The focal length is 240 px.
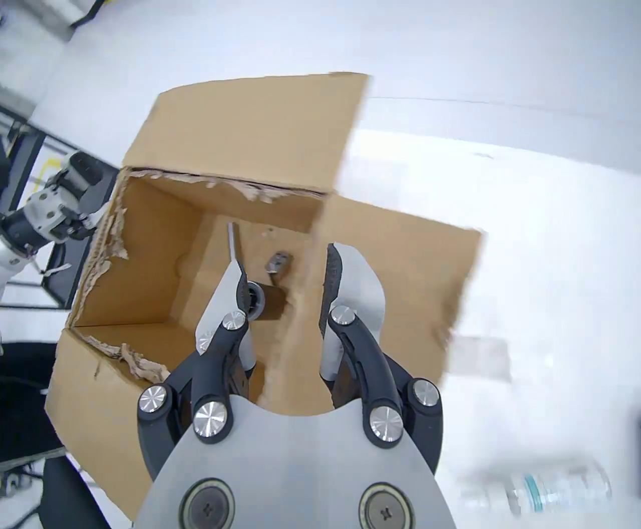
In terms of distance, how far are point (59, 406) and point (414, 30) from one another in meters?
1.749

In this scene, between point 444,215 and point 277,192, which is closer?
point 277,192

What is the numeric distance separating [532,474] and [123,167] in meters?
0.593

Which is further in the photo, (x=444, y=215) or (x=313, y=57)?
(x=313, y=57)

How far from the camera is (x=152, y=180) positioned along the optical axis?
0.323m

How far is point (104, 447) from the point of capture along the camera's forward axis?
0.224 meters

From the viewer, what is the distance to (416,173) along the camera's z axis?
333mm

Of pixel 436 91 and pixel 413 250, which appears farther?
pixel 436 91

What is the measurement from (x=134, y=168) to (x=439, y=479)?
1.773 feet

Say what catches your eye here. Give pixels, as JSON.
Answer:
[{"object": "clear plastic bottle", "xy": [536, 488]}]

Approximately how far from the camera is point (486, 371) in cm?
26.3

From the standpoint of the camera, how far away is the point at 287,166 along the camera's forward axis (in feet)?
0.699

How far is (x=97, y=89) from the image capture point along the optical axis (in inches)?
86.78

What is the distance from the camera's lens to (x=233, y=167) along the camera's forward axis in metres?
0.237

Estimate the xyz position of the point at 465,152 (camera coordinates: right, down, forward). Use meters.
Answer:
(0.212, -0.140, 0.313)

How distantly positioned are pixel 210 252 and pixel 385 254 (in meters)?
0.348

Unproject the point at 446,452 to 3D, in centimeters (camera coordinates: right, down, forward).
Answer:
(16.1, 23.0, 26.2)

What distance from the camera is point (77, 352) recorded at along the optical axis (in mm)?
270
